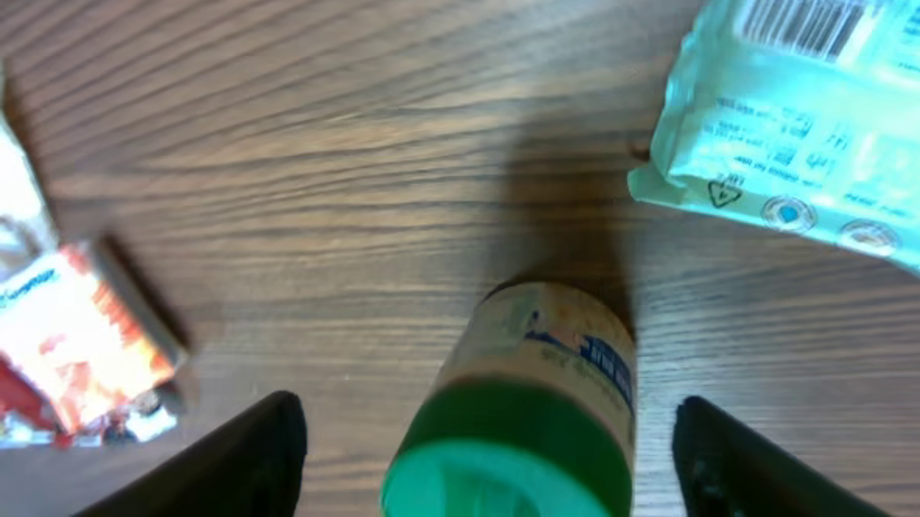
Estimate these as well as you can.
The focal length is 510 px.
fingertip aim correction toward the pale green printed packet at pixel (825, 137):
85 millimeters right and 40 millimeters up
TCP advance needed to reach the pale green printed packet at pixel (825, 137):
56 millimeters
